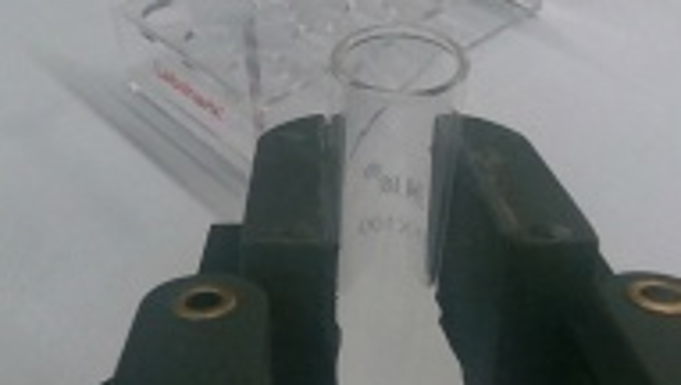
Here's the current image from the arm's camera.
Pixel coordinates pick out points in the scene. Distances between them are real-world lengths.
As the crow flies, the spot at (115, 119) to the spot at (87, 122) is 1.0 centimeters.
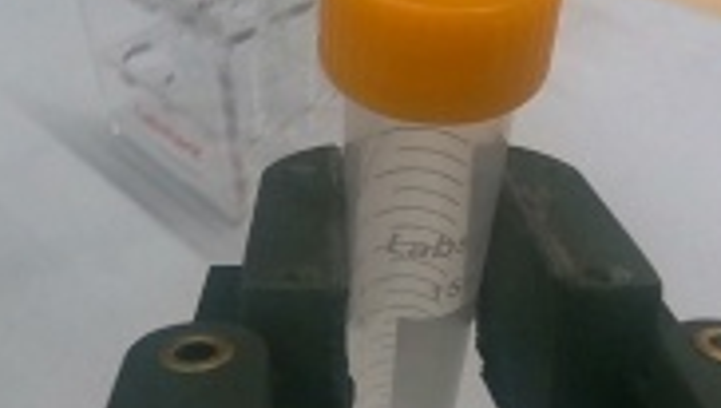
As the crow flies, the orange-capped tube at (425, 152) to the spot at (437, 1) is 1.5 centimeters.
